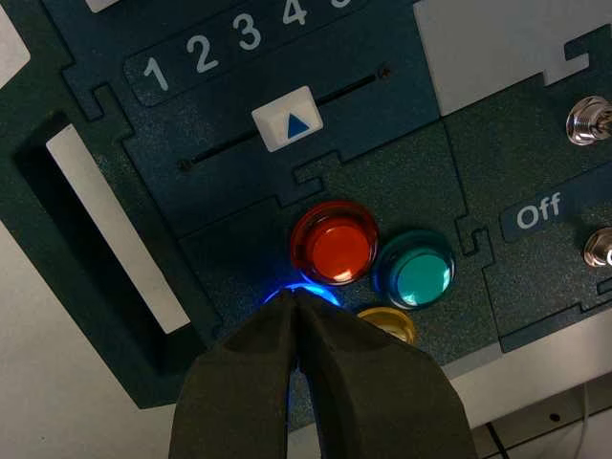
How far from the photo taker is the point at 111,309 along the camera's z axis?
147 millimetres

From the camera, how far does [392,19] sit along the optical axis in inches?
5.18

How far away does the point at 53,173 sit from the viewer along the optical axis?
5.49 inches

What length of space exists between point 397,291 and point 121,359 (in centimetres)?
10.8

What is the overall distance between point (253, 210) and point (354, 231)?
0.04 m

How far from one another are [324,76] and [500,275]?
107 mm

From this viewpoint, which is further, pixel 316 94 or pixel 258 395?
pixel 316 94

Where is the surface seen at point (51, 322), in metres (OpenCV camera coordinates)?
(-0.146, 0.054, 0.223)

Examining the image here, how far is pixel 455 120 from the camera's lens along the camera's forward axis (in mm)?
147

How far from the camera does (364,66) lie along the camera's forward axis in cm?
13.5

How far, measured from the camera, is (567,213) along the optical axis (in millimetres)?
170

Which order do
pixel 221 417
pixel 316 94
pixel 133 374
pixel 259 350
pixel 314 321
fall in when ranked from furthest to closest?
pixel 133 374 > pixel 316 94 > pixel 314 321 > pixel 259 350 > pixel 221 417

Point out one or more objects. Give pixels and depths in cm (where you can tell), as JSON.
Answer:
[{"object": "white cap", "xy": [288, 120], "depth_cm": 12.5}, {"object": "button", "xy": [323, 294]}]

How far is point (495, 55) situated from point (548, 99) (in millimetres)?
27

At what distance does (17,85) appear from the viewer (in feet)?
0.38

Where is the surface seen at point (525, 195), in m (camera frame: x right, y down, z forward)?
(0.082, -0.013, 0.163)

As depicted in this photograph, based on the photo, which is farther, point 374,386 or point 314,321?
point 314,321

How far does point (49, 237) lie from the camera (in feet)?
0.43
